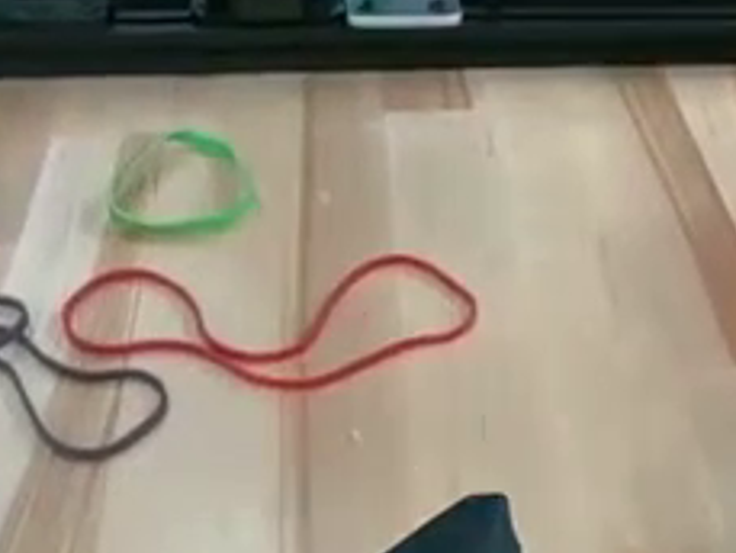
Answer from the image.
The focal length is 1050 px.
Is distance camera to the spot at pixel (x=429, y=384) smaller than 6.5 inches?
No
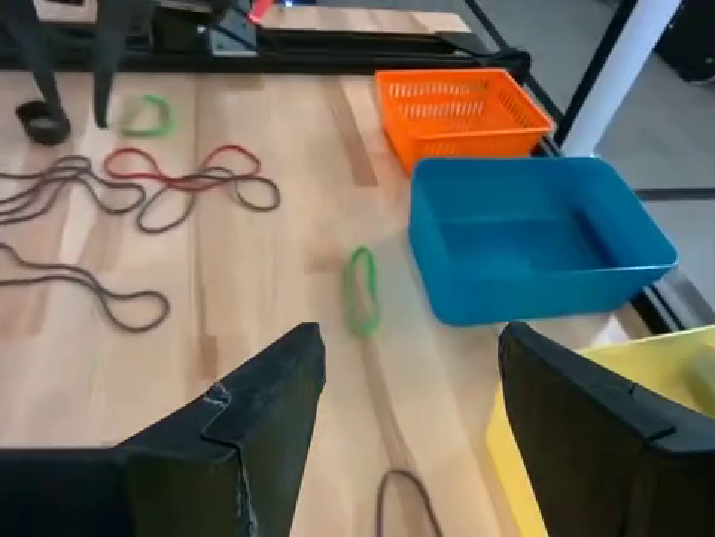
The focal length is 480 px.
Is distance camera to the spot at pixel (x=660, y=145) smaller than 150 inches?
Yes
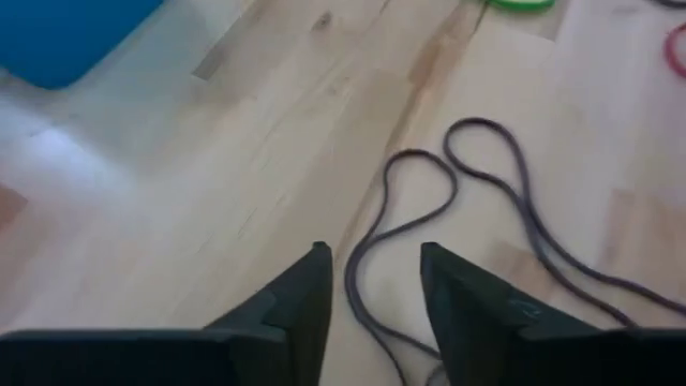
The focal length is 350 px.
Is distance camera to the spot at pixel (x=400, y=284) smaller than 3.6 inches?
No
